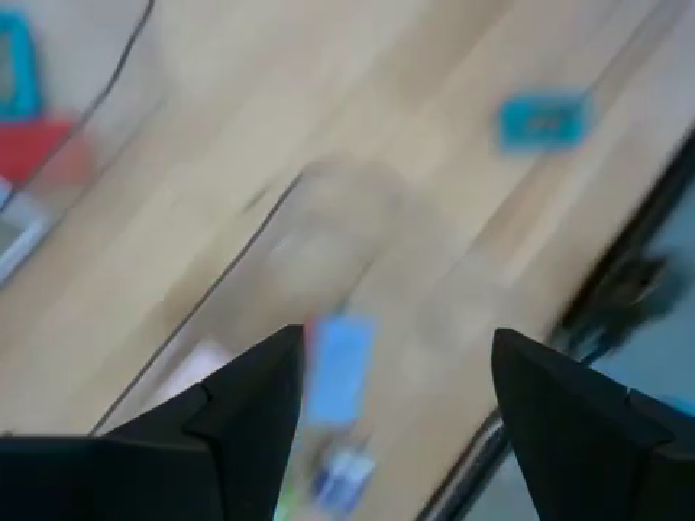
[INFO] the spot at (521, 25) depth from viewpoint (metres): 0.372
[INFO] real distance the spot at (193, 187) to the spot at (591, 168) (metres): 0.311
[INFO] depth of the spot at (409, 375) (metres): 0.338
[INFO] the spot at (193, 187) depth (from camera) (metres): 0.310
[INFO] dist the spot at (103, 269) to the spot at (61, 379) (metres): 0.072
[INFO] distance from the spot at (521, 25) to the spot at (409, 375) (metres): 0.289
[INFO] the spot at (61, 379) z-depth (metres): 0.288
